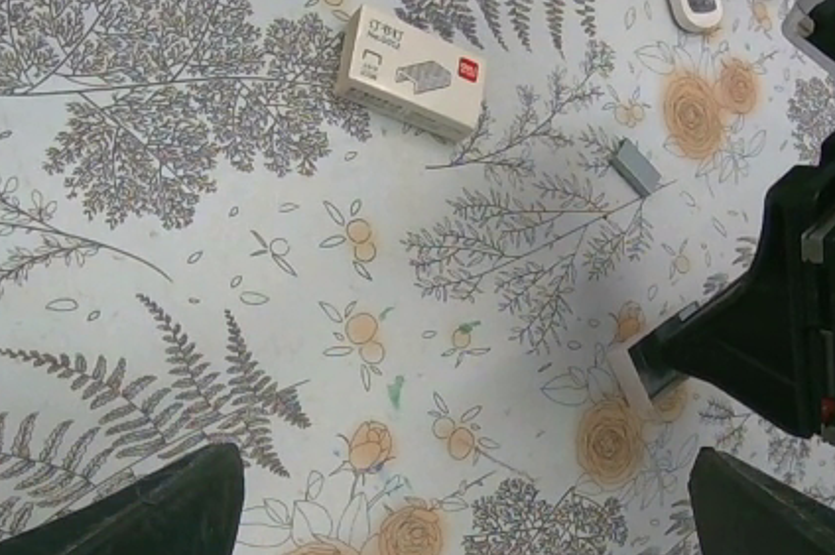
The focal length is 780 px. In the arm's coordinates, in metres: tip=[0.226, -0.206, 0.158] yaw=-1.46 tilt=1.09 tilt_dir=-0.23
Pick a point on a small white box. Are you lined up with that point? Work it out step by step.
Small white box: pixel (400, 69)
Where the gripper would land if it went straight down: (252, 463)
Gap right in the image ≈ 0.042 m
Gap up in the image ≈ 0.145 m
Image right, in the arm's axes = (cos(yaw), sin(yaw)) = (cos(-1.46), sin(-1.46)) = (0.111, -0.994)
Image up, in the arm's axes = (-sin(yaw), cos(yaw)) = (0.994, 0.111)
Move = gap right × image right + gap up × image up = 0.042 × (0.111, -0.994) + 0.145 × (0.994, 0.111) = (0.149, -0.026) m
Target = tip + move = (0.226, -0.206) + (0.149, -0.026) = (0.375, -0.232) m
Distance to move = √(0.149² + (-0.026)²) = 0.151 m
Lined up (within 0.02 m)? 0.151 ≥ 0.02, so no
